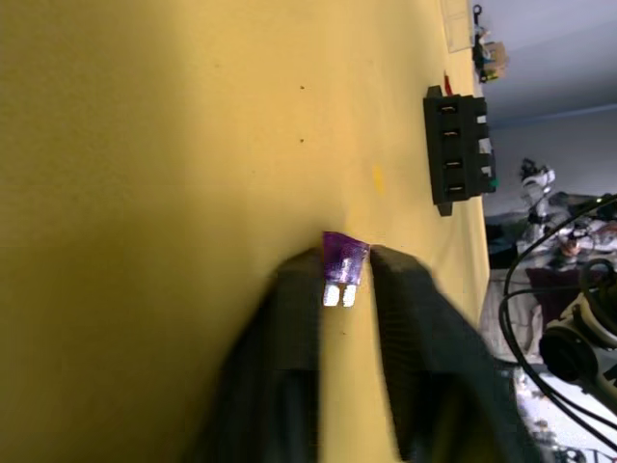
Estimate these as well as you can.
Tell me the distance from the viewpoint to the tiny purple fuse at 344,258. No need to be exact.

103 millimetres

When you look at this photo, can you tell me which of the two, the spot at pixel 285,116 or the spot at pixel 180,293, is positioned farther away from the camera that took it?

The spot at pixel 285,116

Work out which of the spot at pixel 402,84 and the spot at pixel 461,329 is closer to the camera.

The spot at pixel 461,329

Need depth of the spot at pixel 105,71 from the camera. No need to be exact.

54 millimetres

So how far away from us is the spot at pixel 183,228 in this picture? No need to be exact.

64 millimetres

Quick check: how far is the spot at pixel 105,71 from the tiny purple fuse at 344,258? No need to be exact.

70 millimetres

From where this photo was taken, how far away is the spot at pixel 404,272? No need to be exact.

80 millimetres

